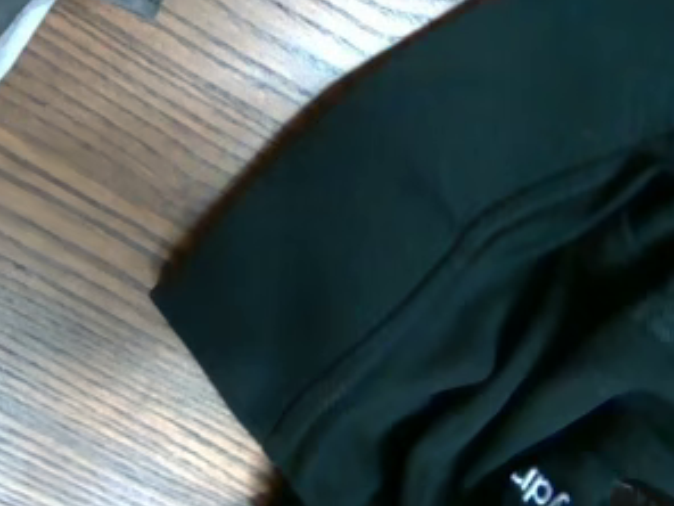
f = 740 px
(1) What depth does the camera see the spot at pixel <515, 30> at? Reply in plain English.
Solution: From the lens, the spot at pixel <515, 30> is about 0.210 m away.
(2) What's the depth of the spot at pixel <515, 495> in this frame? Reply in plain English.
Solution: By my estimate, the spot at pixel <515, 495> is 0.214 m from the camera.
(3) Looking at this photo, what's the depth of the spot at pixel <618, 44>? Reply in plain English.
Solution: The camera's distance to the spot at pixel <618, 44> comes out to 0.212 m.
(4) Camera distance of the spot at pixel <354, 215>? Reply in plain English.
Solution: From the viewpoint of this photo, the spot at pixel <354, 215> is 0.209 m away.
